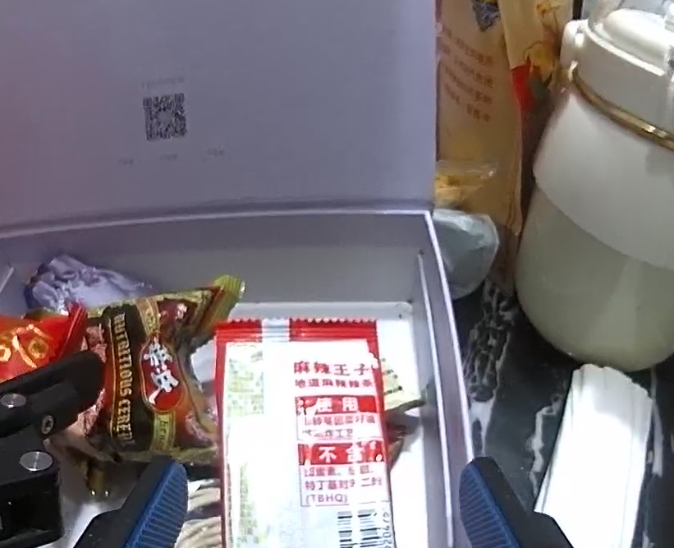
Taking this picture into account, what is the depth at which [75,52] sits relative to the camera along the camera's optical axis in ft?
0.611

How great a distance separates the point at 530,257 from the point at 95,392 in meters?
0.181

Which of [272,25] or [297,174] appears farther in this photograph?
[297,174]

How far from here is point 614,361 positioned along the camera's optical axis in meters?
0.195

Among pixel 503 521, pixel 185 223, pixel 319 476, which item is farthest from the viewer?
pixel 185 223

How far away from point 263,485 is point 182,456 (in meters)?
0.036

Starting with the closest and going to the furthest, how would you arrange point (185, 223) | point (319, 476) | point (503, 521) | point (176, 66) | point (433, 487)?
point (503, 521) → point (319, 476) → point (433, 487) → point (176, 66) → point (185, 223)

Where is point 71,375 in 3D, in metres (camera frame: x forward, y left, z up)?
(0.133, 0.078, -0.028)

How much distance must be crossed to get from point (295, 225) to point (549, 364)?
0.131 meters

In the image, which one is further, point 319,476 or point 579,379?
point 579,379

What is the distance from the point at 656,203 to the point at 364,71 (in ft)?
0.389

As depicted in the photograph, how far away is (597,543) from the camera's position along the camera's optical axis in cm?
13.8

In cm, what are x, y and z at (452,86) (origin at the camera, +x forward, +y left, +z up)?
(20.1, -4.9, 8.0)

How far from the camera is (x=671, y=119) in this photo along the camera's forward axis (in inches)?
5.15

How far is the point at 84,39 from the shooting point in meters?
0.184

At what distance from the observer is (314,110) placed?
195 millimetres

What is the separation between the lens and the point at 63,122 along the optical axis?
19.8cm

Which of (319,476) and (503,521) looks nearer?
(503,521)

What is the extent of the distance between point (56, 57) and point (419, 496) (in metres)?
0.239

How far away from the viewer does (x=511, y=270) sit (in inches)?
9.31

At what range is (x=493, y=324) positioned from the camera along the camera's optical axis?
23.5 centimetres

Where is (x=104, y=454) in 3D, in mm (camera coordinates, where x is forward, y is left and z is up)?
(159, 83, -63)

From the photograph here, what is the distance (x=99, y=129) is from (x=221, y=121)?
0.056 meters
